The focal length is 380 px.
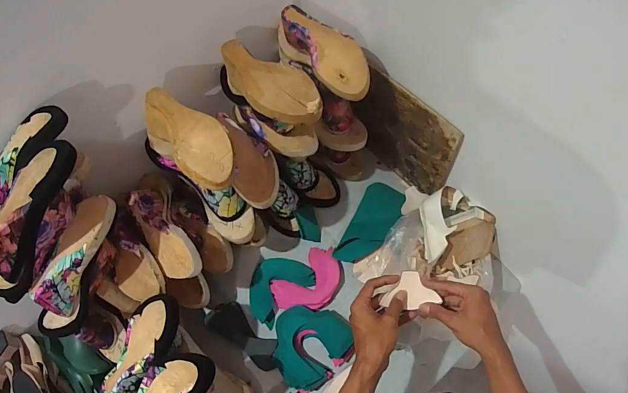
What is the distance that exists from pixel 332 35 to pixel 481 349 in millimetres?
523

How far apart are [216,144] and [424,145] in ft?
1.216

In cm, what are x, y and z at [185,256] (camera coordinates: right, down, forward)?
(-21.3, 9.1, 58.4)

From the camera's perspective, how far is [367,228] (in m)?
0.773

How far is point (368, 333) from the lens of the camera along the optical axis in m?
0.477

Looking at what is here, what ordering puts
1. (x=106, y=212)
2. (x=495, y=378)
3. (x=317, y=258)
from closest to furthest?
(x=495, y=378)
(x=106, y=212)
(x=317, y=258)

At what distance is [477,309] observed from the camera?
1.490 ft

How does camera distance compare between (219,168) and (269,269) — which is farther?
(269,269)

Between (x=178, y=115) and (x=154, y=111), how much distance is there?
2.10 inches

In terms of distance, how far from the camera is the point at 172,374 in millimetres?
485

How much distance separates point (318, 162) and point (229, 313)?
0.372 m

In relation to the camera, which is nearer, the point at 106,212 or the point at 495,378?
the point at 495,378

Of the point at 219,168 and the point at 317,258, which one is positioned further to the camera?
the point at 317,258

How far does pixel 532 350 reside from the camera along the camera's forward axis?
0.852m

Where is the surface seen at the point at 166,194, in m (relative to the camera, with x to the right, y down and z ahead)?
(-0.301, -0.011, 0.719)

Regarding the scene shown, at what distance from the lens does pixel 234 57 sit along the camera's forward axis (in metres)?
0.584

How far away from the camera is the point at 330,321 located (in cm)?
69.4

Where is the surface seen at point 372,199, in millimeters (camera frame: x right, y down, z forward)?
(127, 7, 807)

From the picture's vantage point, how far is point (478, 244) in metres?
0.652

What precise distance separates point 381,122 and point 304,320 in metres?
0.425

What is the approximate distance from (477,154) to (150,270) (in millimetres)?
574

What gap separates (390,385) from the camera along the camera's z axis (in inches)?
24.77

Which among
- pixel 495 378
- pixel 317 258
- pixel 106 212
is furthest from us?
pixel 317 258
